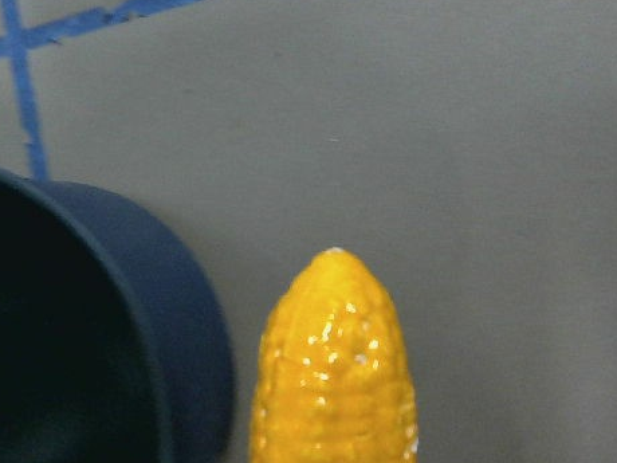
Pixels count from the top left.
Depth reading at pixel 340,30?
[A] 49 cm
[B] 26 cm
[B]
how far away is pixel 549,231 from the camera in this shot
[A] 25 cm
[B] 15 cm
[A]
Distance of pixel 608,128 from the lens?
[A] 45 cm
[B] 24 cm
[B]
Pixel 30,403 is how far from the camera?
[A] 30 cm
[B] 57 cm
[A]
